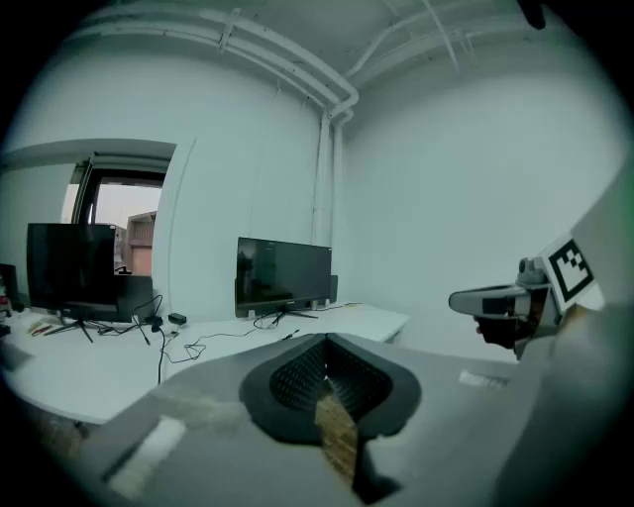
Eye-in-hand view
[INFO] depth of the surface at (x=338, y=181): 131.1 centimeters
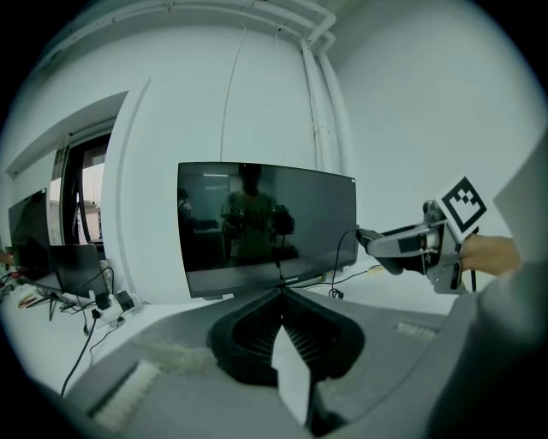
[INFO] depth of the surface at (x=306, y=178): 38.6 centimeters
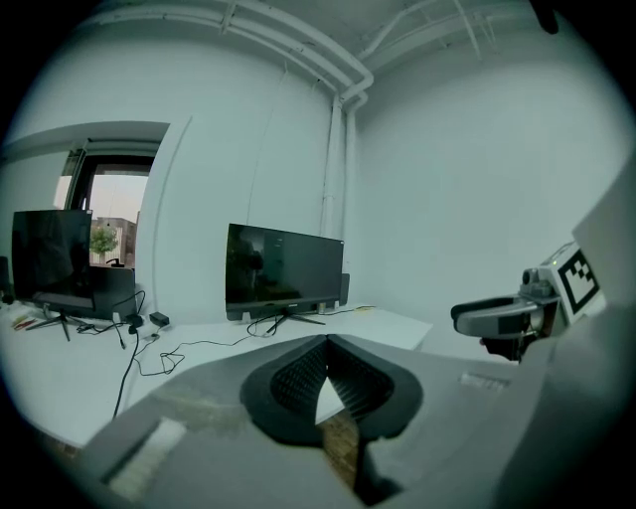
[INFO] depth of the surface at (x=240, y=253): 56.4 centimeters
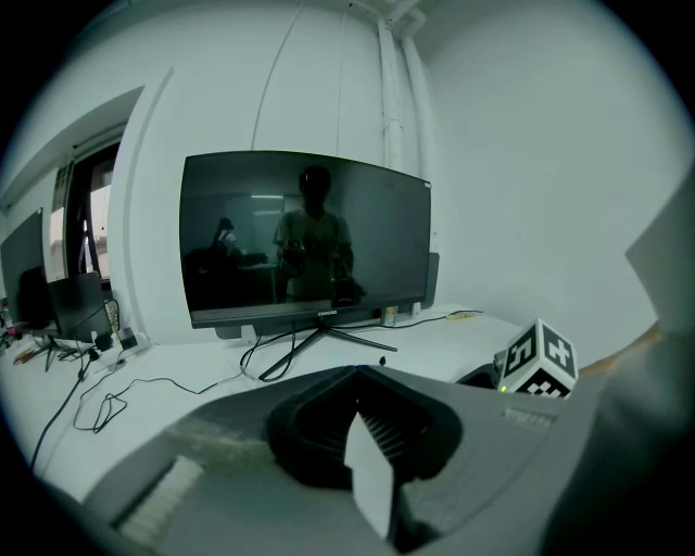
[INFO] depth of the surface at (x=466, y=226): 66.5 centimeters
